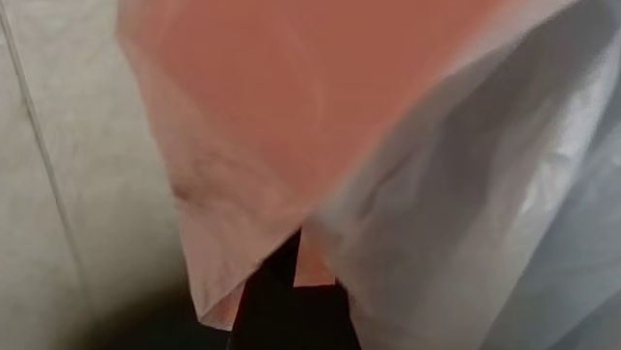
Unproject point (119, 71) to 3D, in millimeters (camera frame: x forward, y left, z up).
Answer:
(386, 119, 65)

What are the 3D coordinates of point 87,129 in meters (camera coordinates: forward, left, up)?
(0.410, 0.146, 0.030)

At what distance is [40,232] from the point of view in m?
0.466

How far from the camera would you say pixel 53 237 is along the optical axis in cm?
47.3

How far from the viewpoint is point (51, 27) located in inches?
13.88

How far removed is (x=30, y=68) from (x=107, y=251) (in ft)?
0.585

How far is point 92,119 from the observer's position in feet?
1.327

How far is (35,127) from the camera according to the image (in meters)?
0.399

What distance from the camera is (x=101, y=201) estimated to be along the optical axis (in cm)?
45.8

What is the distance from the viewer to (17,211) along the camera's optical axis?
44.5 cm

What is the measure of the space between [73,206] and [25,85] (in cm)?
11.1

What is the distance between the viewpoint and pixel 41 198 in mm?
442

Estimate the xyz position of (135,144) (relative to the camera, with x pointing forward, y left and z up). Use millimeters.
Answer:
(430, 120, 22)

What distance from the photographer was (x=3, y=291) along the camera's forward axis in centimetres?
50.1
